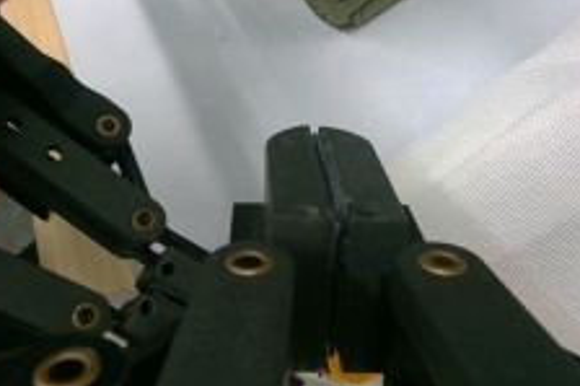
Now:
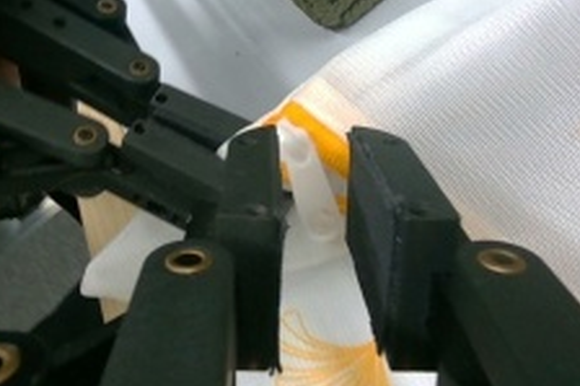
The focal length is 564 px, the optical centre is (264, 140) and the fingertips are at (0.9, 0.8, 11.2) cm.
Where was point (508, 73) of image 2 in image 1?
[555, 157]
